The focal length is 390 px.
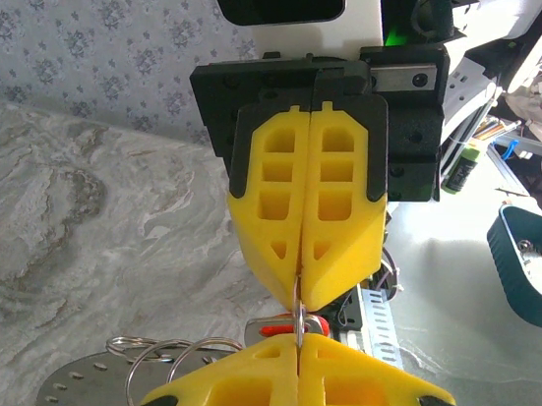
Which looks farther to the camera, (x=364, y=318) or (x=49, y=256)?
(x=364, y=318)

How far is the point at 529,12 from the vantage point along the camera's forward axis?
0.371 metres

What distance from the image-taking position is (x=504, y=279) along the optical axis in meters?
0.606

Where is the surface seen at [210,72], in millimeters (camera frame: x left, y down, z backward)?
(23, -50, -150)

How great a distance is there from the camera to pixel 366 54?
0.479 feet

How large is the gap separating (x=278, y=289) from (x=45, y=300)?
40.2 centimetres

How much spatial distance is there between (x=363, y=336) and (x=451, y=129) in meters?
0.278

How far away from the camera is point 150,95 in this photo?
0.746 m

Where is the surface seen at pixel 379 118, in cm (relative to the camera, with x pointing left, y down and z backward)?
(-3.6, -2.8, -12.7)

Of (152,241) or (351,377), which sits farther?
(152,241)

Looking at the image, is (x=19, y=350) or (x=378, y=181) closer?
(x=378, y=181)

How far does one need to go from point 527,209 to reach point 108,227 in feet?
2.350

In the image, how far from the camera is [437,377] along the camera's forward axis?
0.459m

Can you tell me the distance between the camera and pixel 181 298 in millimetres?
464

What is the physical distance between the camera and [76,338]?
40.0cm

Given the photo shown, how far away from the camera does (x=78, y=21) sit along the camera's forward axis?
0.669m

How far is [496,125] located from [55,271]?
2.613 ft

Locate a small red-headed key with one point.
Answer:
[300, 322]
